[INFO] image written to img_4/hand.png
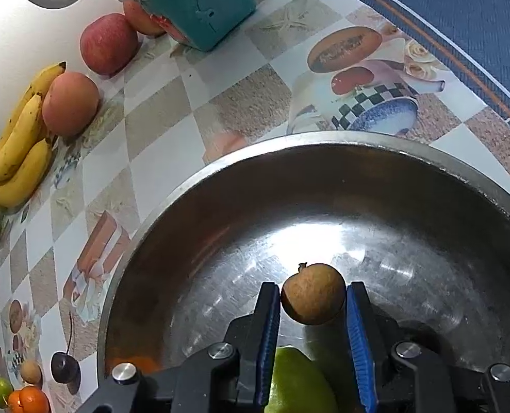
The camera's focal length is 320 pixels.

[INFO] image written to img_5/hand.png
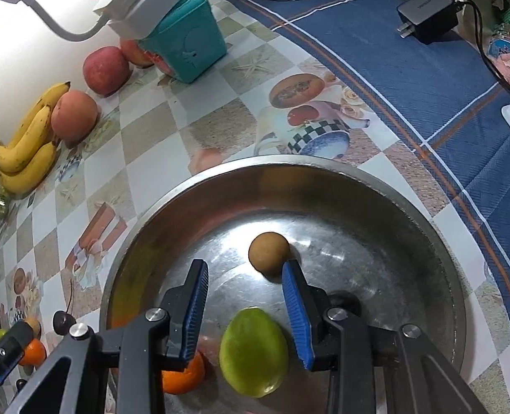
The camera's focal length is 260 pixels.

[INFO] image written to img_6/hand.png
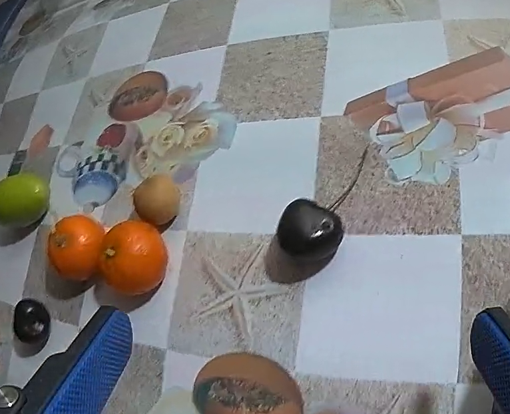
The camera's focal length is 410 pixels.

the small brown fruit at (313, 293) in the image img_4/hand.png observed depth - 0.113 m
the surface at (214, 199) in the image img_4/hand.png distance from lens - 0.161 m
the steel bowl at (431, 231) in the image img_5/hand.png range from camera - 0.115 m
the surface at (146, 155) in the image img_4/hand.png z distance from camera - 0.237 m
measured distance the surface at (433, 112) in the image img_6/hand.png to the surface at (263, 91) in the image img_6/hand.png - 0.095 m
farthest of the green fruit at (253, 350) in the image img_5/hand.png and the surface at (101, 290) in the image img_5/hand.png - the surface at (101, 290) in the image img_5/hand.png
